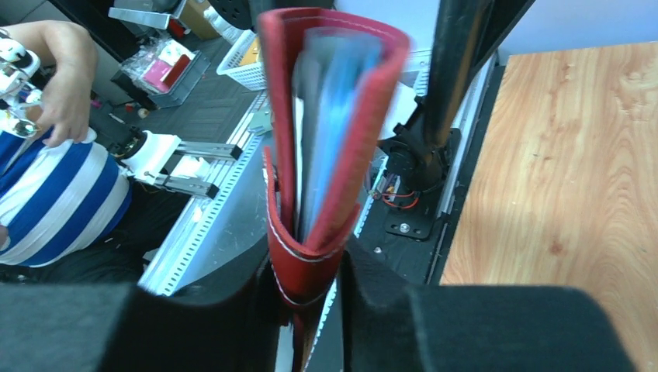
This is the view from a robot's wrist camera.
The red outer cover at (305, 263) — depth?
Answer: 7.8 cm
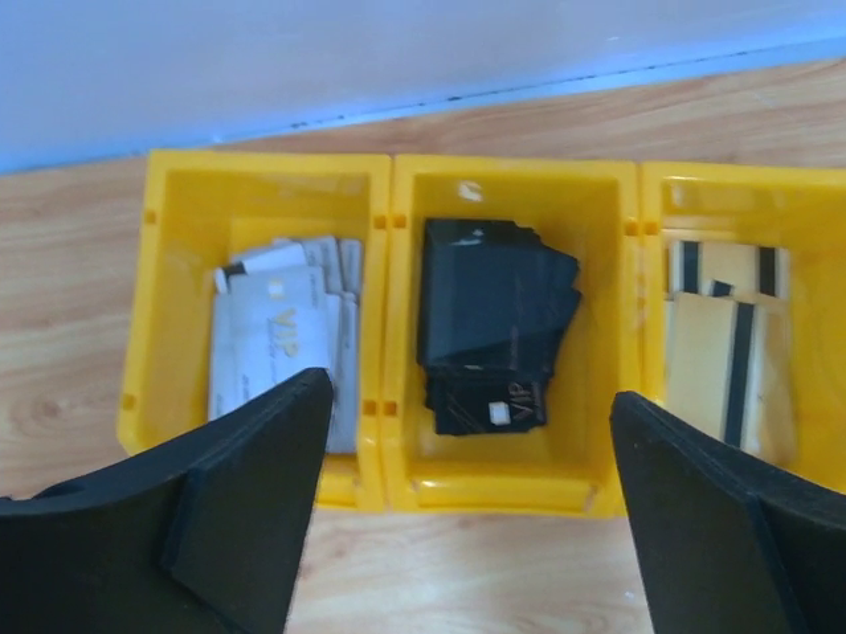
The yellow plastic three-compartment bin at (607, 211) — depth?
Answer: 29.3 cm
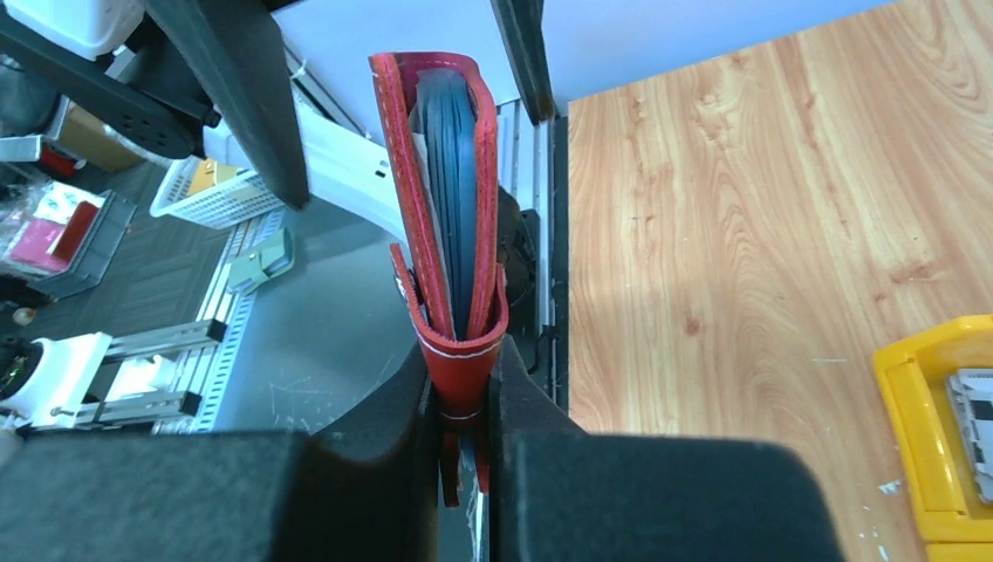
The red outer cover at (460, 360) — depth?
Answer: 9.7 cm
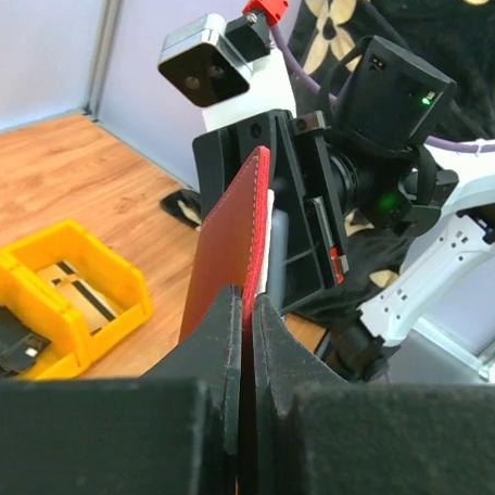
The red card holder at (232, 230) — depth?
Answer: 16.3 cm
